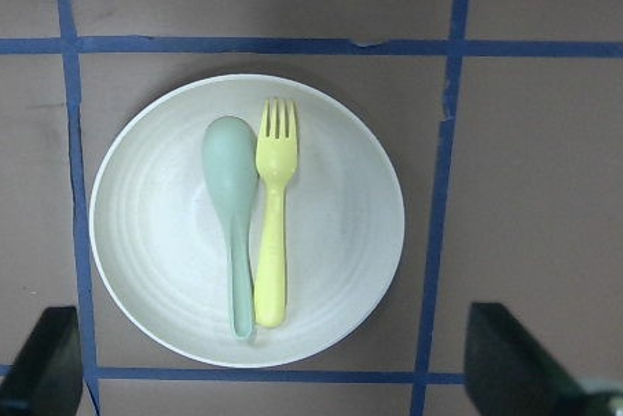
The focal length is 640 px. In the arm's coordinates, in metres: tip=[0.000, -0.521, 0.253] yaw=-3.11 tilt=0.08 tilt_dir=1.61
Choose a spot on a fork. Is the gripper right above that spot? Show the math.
Fork: at (277, 137)
Spot straight below the gripper: (252, 111)
Offset right in the image ≈ 0.015 m
Offset up in the image ≈ -0.013 m
Image right, in the arm's axes = (cos(yaw), sin(yaw)) = (cos(-3.11), sin(-3.11)) = (-1.000, -0.032)
Image up, in the arm's axes = (-sin(yaw), cos(yaw)) = (0.032, -1.000)
Move = offset right × image right + offset up × image up = 0.015 × (-1.000, -0.032) + (-0.013) × (0.032, -1.000) = (-0.015, 0.013) m
New position = tip + move = (0.000, -0.521) + (-0.015, 0.013) = (-0.015, -0.508) m
Distance to move = √((-0.015)² + 0.013²) = 0.01985 m
Lined up (within 0.02 m)? 0.01985 < 0.02, so yes
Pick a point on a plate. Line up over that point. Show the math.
Plate: at (154, 230)
Spot straight below the gripper: (252, 111)
Offset right in the image ≈ -0.064 m
Offset up in the image ≈ -0.078 m
Image right, in the arm's axes = (cos(yaw), sin(yaw)) = (cos(-3.11), sin(-3.11)) = (-1.000, -0.032)
Image up, in the arm's axes = (-sin(yaw), cos(yaw)) = (0.032, -1.000)
Move = offset right × image right + offset up × image up = -0.064 × (-1.000, -0.032) + (-0.078) × (0.032, -1.000) = (0.062, 0.080) m
New position = tip + move = (0.000, -0.521) + (0.062, 0.080) = (0.062, -0.441) m
Distance to move = √(0.062² + 0.080²) = 0.101 m
Lined up to begin with (within 0.02 m)? 0.101 ≥ 0.02, so no
